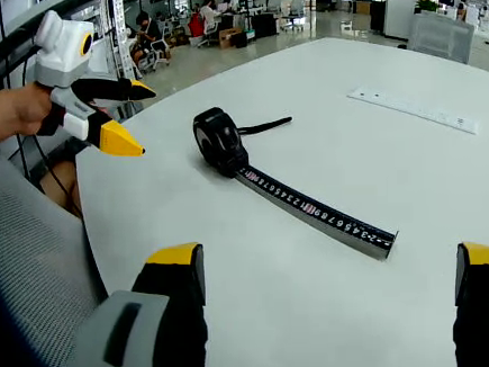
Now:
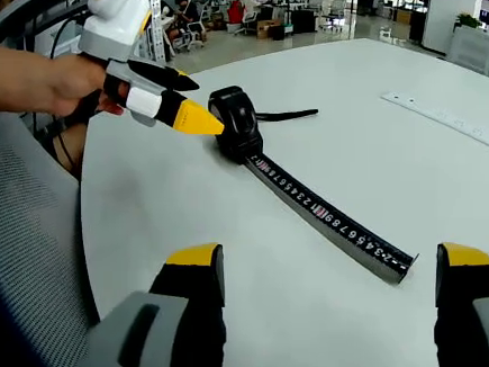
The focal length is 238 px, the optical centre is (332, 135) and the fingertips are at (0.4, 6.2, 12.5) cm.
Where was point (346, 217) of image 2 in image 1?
[332, 210]
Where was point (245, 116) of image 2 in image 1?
[230, 134]
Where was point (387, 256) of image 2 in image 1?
[372, 236]
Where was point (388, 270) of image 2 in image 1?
[375, 248]
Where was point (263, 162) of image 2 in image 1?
[251, 173]
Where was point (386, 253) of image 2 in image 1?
[371, 235]
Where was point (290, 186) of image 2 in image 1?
[279, 190]
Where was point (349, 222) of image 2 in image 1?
[335, 213]
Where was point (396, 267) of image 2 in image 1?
[381, 245]
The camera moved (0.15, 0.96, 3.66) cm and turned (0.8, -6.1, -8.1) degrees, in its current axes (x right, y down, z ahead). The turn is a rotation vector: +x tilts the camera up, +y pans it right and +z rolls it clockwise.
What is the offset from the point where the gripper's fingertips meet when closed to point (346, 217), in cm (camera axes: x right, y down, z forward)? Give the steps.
In image 1: (332, 210)
Lens distortion: small
Corrected for the turn = (332, 210) rotated by (-0.8, 6.1, 8.1) degrees = (346, 215)
Disparity in y = 215 - 217 = -2 px, too small to triangulate
Depth ≈ 21.7 cm
Right of the camera ≈ 1.4 cm
Down from the camera ≈ 7.9 cm
From the fingertips = (right, down, depth) - fingertips = (1.4, 7.9, 21.7) - (0.4, 6.2, 12.5) = (1.0, 1.7, 9.2) cm
Between the fingers? no
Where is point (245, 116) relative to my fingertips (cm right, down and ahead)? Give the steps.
In image 1: (230, 134)
Lens distortion: too large to triangulate
Depth ≈ 27.4 cm
Right of the camera ≈ -10.5 cm
Down from the camera ≈ -2.2 cm
From the fingertips = (right, down, depth) - fingertips = (-10.5, -2.2, 27.4) - (0.4, 6.2, 12.5) = (-10.9, -8.4, 14.9) cm
Between the fingers? no
